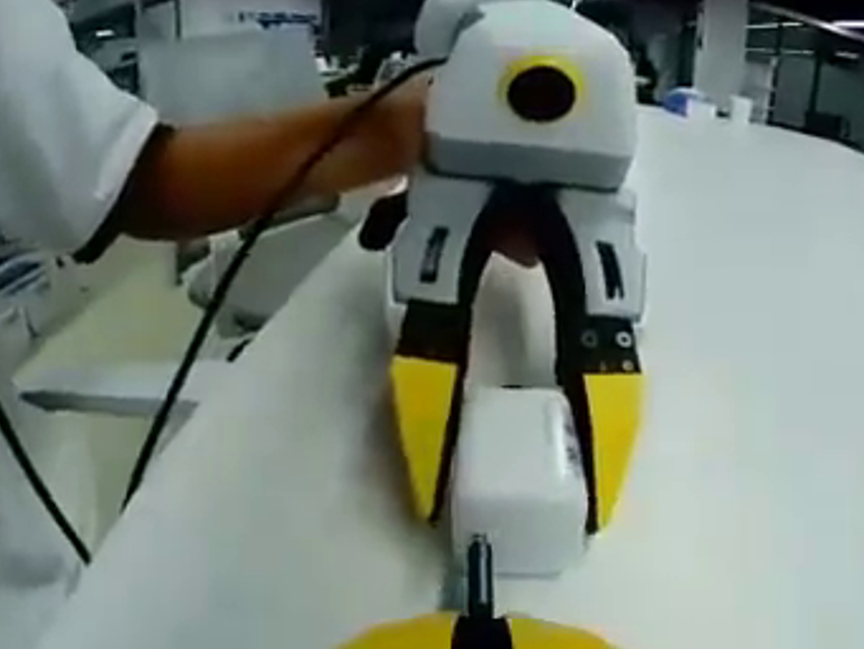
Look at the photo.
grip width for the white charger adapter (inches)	1.4
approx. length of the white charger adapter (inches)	2.3
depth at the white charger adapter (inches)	5.8
